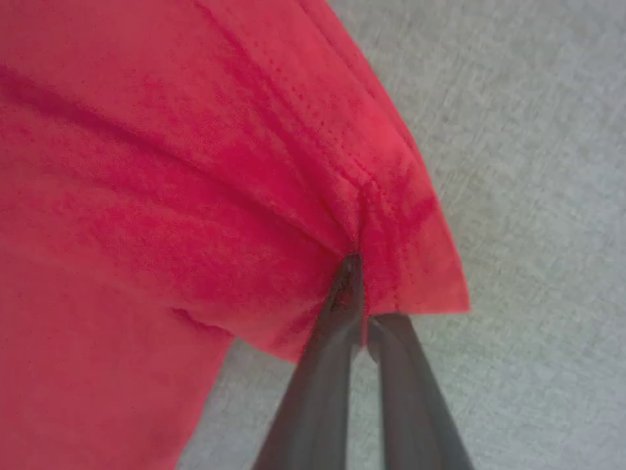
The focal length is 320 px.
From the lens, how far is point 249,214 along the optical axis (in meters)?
0.091

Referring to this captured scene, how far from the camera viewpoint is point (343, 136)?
0.082 m

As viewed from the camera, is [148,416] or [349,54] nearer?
[349,54]

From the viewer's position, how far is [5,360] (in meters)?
0.104

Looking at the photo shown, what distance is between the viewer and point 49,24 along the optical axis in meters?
0.079

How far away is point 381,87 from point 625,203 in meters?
0.088

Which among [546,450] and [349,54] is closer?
[349,54]

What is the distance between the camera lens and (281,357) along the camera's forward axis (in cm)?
10.1

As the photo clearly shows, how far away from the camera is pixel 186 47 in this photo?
80mm

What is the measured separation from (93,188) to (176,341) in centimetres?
4.9

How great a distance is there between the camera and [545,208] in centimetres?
9.1

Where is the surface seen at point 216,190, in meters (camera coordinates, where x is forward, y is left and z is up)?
(0.090, 0.026, 0.012)

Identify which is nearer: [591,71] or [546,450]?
[591,71]

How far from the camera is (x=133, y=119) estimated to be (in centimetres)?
8.5

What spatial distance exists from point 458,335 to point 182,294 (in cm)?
8.8

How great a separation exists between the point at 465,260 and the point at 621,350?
76mm

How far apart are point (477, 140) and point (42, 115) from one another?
4.52 inches

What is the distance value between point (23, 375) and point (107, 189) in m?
0.067

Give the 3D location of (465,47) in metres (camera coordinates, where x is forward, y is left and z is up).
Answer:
(0.081, -0.041, 0.050)

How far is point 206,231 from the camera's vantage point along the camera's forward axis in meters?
0.092

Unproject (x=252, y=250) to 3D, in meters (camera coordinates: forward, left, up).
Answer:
(0.093, 0.017, -0.004)
